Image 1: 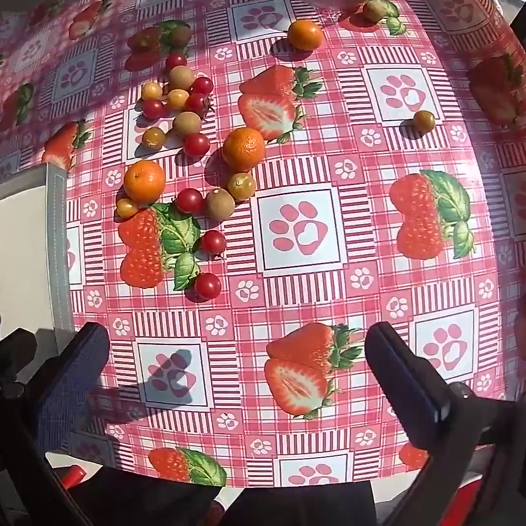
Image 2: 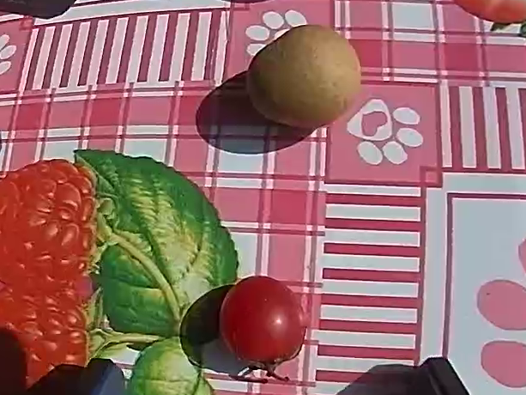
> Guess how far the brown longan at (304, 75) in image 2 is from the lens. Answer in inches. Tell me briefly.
Looks like 4.6 in.
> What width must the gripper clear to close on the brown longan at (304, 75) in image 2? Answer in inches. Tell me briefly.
About 1.1 in, judging by the image.
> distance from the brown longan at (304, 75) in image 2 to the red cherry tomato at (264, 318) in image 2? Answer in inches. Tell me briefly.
Around 2.2 in.
